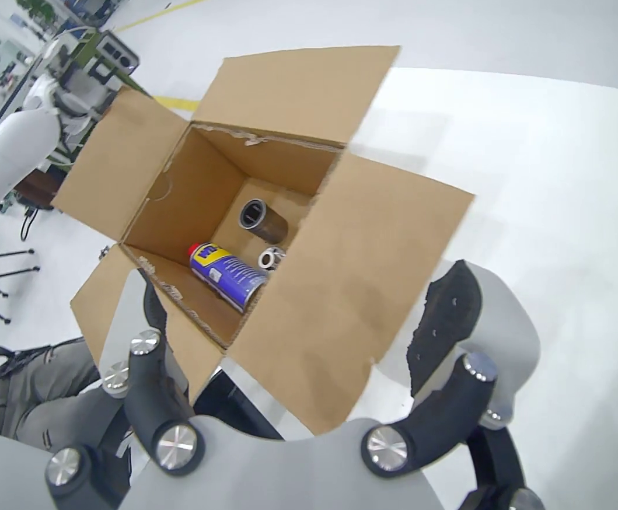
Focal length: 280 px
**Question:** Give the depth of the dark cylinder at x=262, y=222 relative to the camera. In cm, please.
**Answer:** 42.1 cm

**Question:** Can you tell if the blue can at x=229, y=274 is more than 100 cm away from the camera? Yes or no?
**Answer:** No

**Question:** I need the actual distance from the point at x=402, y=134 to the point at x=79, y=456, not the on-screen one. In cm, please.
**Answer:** 49.6 cm

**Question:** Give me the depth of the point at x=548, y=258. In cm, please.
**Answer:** 29.8 cm

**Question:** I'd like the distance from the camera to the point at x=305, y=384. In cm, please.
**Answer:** 22.6 cm

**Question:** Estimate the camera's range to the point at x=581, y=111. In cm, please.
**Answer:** 33.0 cm

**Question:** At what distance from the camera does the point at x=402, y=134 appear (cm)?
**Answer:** 44.3 cm

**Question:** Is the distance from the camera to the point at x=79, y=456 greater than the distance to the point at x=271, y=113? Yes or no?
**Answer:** No

